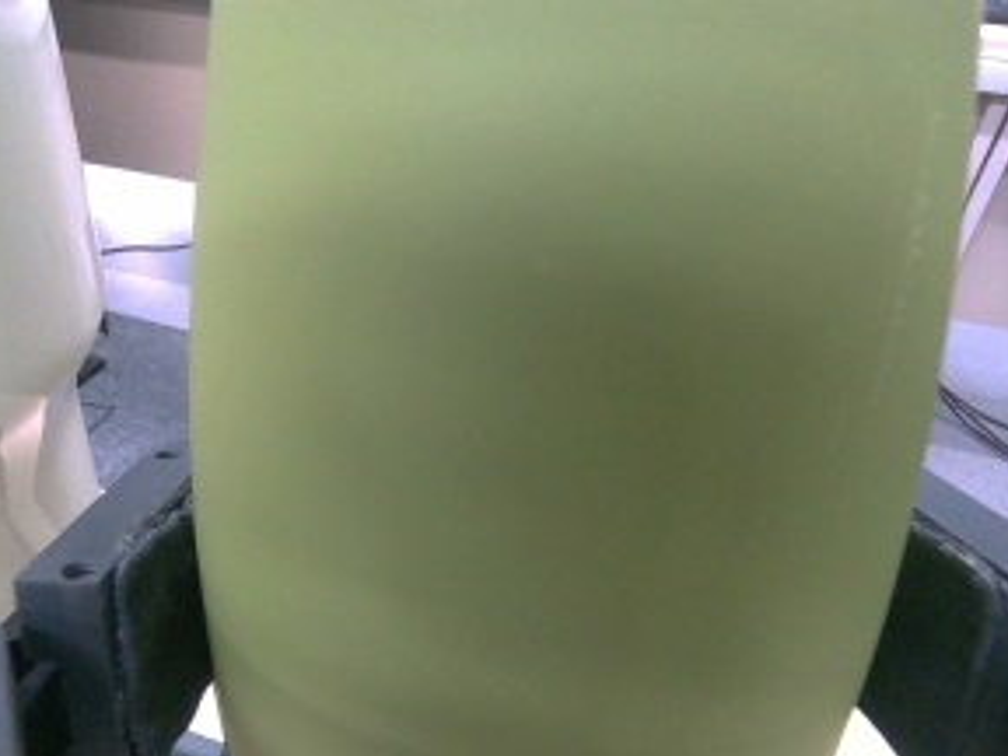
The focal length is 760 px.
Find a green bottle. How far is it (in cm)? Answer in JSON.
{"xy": [579, 421], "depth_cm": 5.2}
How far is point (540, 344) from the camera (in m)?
0.051
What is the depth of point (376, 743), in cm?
6.7
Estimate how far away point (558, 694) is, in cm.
6.1
